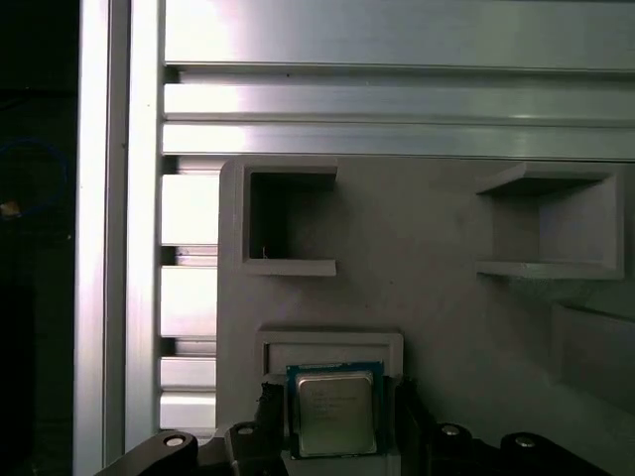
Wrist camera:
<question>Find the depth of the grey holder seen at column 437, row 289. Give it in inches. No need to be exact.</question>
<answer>6</answer>
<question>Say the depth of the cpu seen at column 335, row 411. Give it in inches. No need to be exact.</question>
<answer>6</answer>
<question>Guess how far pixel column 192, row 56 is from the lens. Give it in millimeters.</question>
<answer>171</answer>
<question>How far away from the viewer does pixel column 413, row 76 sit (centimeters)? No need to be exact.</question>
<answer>17</answer>
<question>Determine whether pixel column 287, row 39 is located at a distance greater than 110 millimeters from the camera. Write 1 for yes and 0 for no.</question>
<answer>1</answer>
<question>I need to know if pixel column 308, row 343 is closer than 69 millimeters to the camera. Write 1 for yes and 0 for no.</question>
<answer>0</answer>
